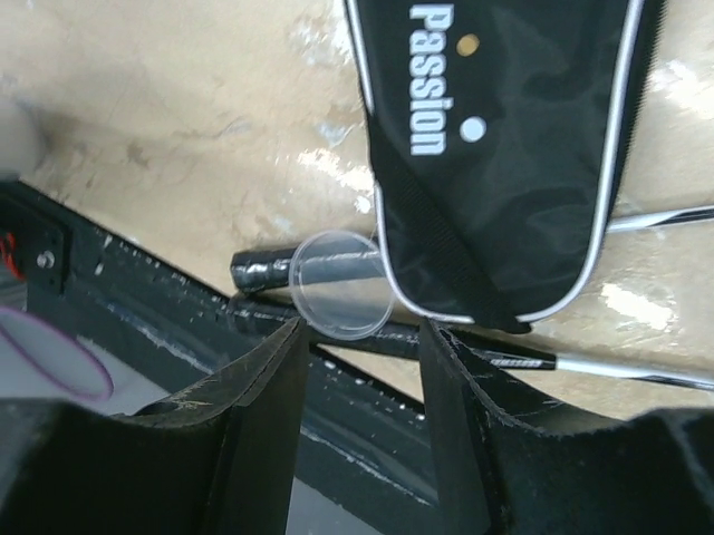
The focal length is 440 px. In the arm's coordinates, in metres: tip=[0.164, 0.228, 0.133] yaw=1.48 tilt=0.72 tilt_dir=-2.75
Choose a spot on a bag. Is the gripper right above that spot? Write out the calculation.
Bag: at (502, 103)
Spot straight below the gripper: (423, 272)
Error right in the image: about 0.032 m
Error up in the image: about 0.080 m
Image right, in the arm's axes = (cos(yaw), sin(yaw)) = (cos(1.48), sin(1.48)) = (0.091, 0.996)
Image up, in the arm's axes = (-sin(yaw), cos(yaw)) = (-0.996, 0.091)
Move = error right * image right + error up * image up = 0.032 * (0.091, 0.996) + 0.080 * (-0.996, 0.091) = (-0.077, 0.039) m
Goal = tip + move = (0.164, 0.228) + (-0.077, 0.039) = (0.087, 0.267) m
Distance to move = sqrt((-0.077)^2 + 0.039^2) = 0.086 m
Lined up (within 0.02 m)? 0.086 >= 0.02, so no
